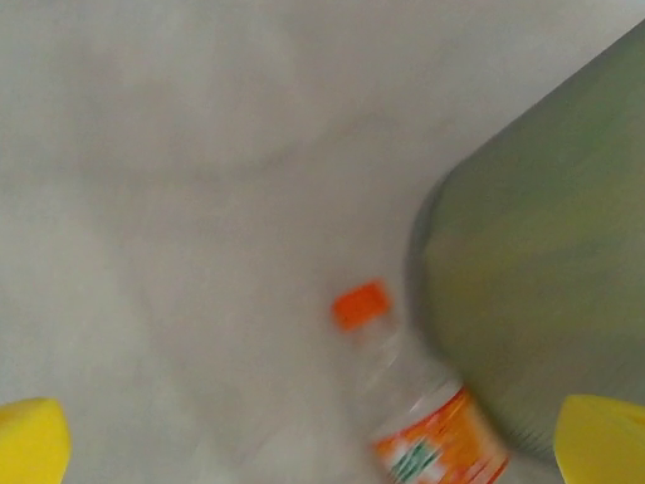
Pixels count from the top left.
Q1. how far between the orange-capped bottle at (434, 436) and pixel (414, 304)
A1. Roughly 8.8cm.

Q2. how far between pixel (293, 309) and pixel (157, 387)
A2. Roughly 8.1cm.

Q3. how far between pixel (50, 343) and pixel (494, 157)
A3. Roughly 24.0cm.

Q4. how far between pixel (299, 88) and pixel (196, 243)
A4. Roughly 12.2cm.

